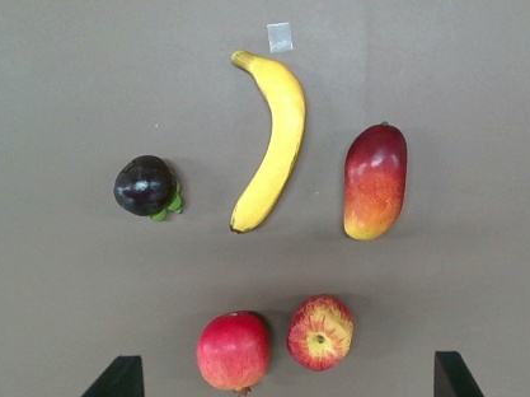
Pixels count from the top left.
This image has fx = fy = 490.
Which way would a fan aimed from the red-yellow mango-like fruit at (x=376, y=154) at the dark purple fruit at (x=148, y=186) push the air, right or left as seen by the camera? -> left
Which direction, right or left, should a viewer glance to move from the dark purple fruit at (x=148, y=186) over to the yellow banana at (x=277, y=84) in this picture? -> right
If you scatter-plot the objects' pixel coordinates on matplotlib's default y-up axes without inverting them, which of the yellow banana at (x=277, y=84) or the apple at (x=320, y=332) is plotted lower? -> the yellow banana
Would a gripper entering from the left border of the photo reach the red-yellow mango-like fruit at (x=376, y=154) sooner than one entering from the right border? -> no
A scanner reads this picture one horizontal line at a time, beginning with the top line. Which of the red-yellow mango-like fruit at (x=376, y=154) or the apple at (x=320, y=332) does it reach first? -> the red-yellow mango-like fruit
